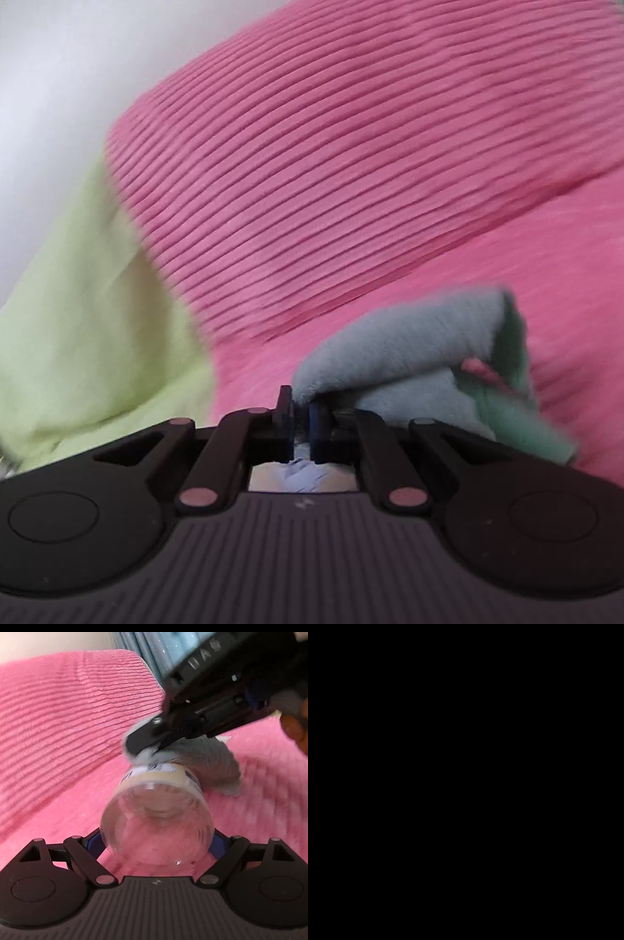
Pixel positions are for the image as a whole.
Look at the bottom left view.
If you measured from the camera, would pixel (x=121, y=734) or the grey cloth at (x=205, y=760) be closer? grey cloth at (x=205, y=760)
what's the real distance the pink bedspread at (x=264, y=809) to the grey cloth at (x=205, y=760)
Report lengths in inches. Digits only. 3.3
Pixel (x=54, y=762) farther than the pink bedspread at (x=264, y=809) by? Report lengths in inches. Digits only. 8.3
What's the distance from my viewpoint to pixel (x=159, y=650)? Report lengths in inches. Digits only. 26.7
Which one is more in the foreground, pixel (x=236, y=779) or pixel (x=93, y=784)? pixel (x=236, y=779)
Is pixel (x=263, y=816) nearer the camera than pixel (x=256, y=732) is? yes
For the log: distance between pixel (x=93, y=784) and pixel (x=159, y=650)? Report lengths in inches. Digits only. 29.4
